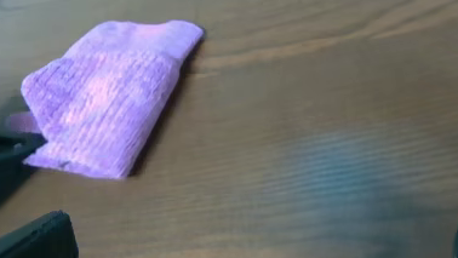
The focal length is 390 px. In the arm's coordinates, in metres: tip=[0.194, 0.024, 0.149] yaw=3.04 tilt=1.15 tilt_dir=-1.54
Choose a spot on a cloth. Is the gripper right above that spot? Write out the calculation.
Cloth: pixel (97, 93)
Going straight down, the gripper lands: below the picture
Offset right in the picture ≈ -0.188 m
Offset up in the picture ≈ 0.195 m
Picture right, in the arm's axes = (cos(yaw), sin(yaw)) = (cos(3.04), sin(3.04)) = (-0.995, 0.101)
Picture up, in the arm's axes = (-sin(yaw), cos(yaw)) = (-0.101, -0.995)
Move = offset right × picture right + offset up × picture up = -0.188 × (-0.995, 0.101) + 0.195 × (-0.101, -0.995) = (0.167, -0.213) m
Target = tip + move = (0.194, 0.024) + (0.167, -0.213) = (0.361, -0.189) m
Length of the move = √(0.167² + (-0.213)²) = 0.271 m
Lined up (within 0.02 m)? 0.271 ≥ 0.02, so no
